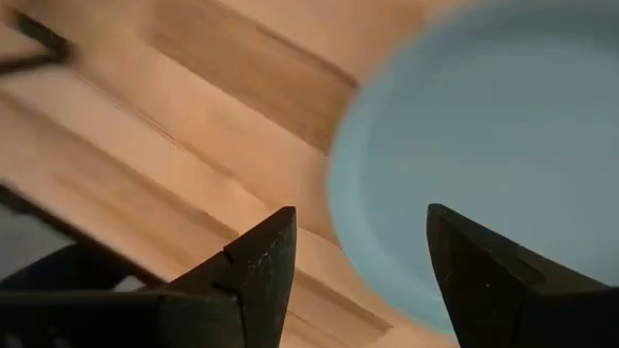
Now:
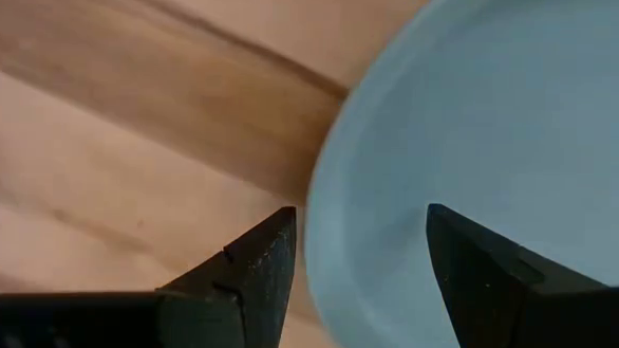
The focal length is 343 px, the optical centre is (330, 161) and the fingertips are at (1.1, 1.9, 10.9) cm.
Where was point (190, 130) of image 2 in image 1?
[274, 104]
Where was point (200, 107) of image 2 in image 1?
[280, 90]
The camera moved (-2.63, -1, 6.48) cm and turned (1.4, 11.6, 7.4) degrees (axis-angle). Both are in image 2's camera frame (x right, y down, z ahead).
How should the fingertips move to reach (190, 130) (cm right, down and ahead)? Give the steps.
Same point in image 1: (274, 104)
Lens distortion: small
Corrected for the turn = (274, 104) rotated by (-1.4, -11.6, -7.4) degrees = (193, 122)
Parallax in y = 122 - 130 = -8 px, too small to triangulate
Depth by eye: about 11.5 cm
Right of the camera = (x - centre x) * depth / focal length = (190 - 330) * 11.5 / 343 = -4.7 cm
Down from the camera = (y - centre y) * depth / focal length = (130 - 161) * 11.5 / 343 = -1.0 cm
Offset = (right, down, depth) - fingertips = (-4.7, -1.0, 11.5) - (1.1, 1.9, 10.9) = (-5.8, -2.9, 0.6) cm
Would the fingertips close on that exact spot? no
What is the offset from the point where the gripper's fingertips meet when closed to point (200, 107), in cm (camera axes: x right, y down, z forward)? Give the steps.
Same point in image 1: (280, 90)
Lens distortion: small
Corrected for the turn = (280, 90) rotated by (-1.4, -11.6, -7.4) degrees = (198, 107)
Parallax in x = 198 - 200 = -2 px, too small to triangulate
Depth by eye: about 11.2 cm
Right of the camera = (x - centre x) * depth / focal length = (200 - 330) * 11.2 / 343 = -4.2 cm
Down from the camera = (y - centre y) * depth / focal length = (107 - 161) * 11.2 / 343 = -1.8 cm
Offset = (right, down, depth) - fingertips = (-4.2, -1.8, 11.2) - (1.1, 1.9, 10.9) = (-5.3, -3.7, 0.3) cm
Would the fingertips close on that exact spot? no
